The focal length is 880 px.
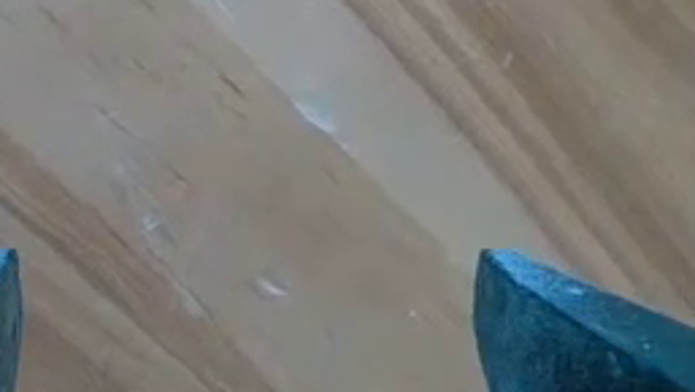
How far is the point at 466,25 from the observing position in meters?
0.151

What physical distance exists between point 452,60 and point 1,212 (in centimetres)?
7.8

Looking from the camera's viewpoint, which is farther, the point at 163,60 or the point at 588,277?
the point at 588,277

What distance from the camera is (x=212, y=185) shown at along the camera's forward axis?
143mm

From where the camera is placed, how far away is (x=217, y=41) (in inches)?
5.49

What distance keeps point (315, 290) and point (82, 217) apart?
0.133ft

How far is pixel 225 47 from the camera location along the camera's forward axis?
0.459ft

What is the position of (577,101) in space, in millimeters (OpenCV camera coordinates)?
(37, -16, 158)

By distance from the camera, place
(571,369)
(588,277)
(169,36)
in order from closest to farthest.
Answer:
(571,369) < (169,36) < (588,277)

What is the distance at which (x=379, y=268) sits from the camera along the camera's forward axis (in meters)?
0.153

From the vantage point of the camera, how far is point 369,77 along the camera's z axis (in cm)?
14.7

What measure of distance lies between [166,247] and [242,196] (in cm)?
1.5

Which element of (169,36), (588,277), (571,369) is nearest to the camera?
(571,369)

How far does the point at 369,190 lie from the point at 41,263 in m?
0.055

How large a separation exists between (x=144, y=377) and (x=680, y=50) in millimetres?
106

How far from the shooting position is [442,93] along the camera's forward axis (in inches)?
5.95

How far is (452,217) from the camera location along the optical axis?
0.509ft

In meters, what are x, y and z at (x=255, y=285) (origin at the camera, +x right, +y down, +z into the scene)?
(-0.016, 0.015, 0.148)

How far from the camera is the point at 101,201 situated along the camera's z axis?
138 mm

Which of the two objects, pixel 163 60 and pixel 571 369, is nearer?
pixel 571 369

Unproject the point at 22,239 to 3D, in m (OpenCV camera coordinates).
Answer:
(-0.052, 0.007, 0.136)

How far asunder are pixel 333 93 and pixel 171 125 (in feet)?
0.089

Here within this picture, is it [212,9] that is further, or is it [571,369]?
[212,9]
